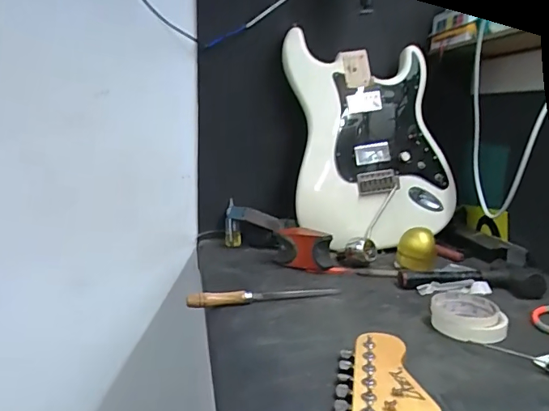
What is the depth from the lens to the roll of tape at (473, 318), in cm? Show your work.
Edge pixels: (430, 311), (508, 324)
Physical span parallel to the image plane ≈ 10.6 cm
Span in the image = √((508 - 430)² + (324 - 311)²) = 79 px
Focal length ≈ 470 px
Distance from the camera = focal length · physical span / span in the image = 470 · 10.6 / 79 = 63.1 cm
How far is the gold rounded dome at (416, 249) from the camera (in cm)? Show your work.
Edge pixels: (416, 227), (416, 271)
Physical span parallel to the image plane ≈ 7.9 cm
Span in the image = 271 - 227 = 44 px
Distance from the camera = focal length · physical span / span in the image = 470 · 7.9 / 44 = 84.4 cm
